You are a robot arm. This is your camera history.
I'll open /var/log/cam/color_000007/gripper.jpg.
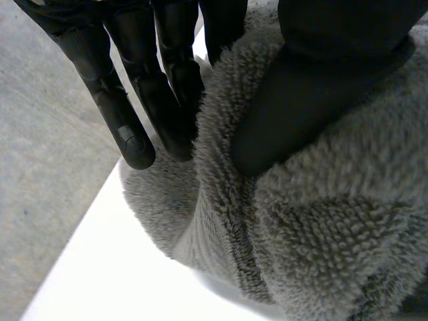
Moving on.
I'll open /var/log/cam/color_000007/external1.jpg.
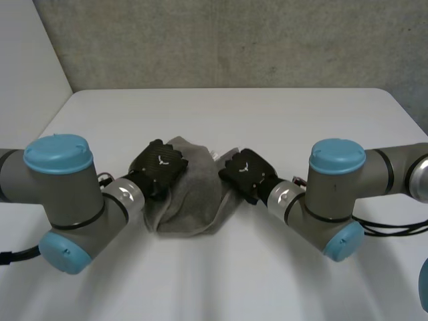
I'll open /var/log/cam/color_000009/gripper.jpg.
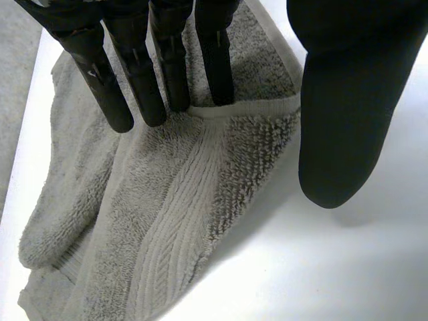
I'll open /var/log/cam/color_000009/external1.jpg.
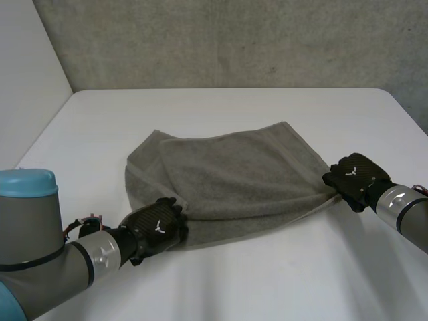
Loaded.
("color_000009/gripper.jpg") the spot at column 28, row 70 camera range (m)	0.722
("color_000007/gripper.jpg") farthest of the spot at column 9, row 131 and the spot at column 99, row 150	spot at column 99, row 150
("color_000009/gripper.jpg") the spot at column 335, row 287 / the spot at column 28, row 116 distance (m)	0.757
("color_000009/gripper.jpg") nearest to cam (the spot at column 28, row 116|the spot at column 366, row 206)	spot at column 366, row 206
